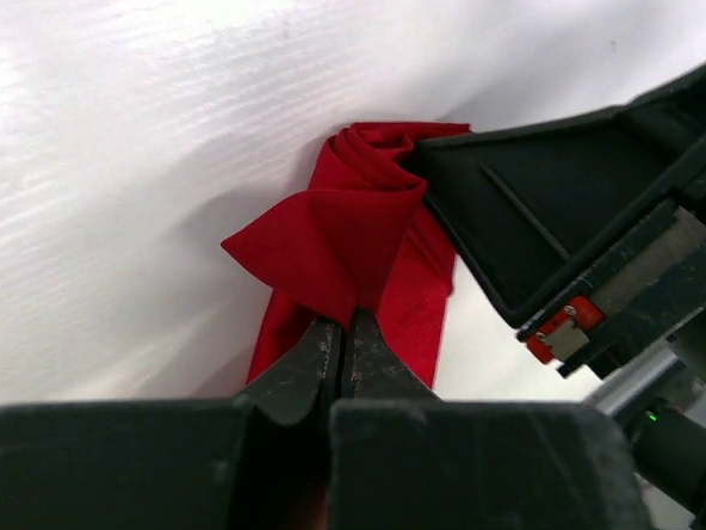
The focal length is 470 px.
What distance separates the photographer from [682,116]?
0.111 meters

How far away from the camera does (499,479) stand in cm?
3.0

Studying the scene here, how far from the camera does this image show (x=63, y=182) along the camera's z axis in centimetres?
13.0

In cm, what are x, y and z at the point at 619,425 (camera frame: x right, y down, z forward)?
(1.9, 1.1, 3.2)

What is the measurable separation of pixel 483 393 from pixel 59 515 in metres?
0.263

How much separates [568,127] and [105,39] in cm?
12.8

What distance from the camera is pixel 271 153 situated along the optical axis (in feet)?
0.513

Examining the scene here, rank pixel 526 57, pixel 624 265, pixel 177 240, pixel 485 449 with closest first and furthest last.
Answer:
pixel 485 449
pixel 624 265
pixel 177 240
pixel 526 57

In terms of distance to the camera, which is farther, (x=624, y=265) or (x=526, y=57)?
(x=526, y=57)

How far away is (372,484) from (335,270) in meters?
0.102

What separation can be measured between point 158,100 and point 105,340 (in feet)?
0.253

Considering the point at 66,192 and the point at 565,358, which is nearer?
the point at 565,358

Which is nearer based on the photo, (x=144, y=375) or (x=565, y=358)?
(x=565, y=358)

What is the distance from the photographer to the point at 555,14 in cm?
19.5

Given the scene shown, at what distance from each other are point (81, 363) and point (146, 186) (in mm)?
61

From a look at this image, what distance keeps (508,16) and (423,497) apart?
0.656 feet

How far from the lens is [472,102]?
0.623ft

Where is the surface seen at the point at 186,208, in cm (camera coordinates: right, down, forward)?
(-5.3, -1.8, 14.9)

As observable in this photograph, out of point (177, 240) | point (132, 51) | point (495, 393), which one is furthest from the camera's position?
point (495, 393)

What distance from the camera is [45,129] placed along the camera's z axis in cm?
12.4

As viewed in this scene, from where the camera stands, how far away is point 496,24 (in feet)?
0.598

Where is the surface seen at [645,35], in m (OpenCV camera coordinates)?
(0.148, -0.116, 0.228)

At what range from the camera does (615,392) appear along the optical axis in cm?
37.5
